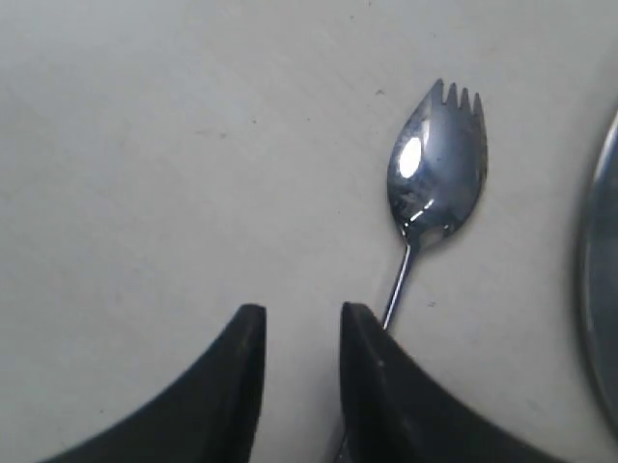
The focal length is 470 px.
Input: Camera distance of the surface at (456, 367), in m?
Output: about 0.195 m
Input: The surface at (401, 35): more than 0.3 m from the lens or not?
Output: no
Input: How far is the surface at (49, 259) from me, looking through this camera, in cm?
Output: about 16.9 cm
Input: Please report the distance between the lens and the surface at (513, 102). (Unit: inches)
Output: about 7.5 in
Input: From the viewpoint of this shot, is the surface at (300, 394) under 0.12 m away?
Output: no
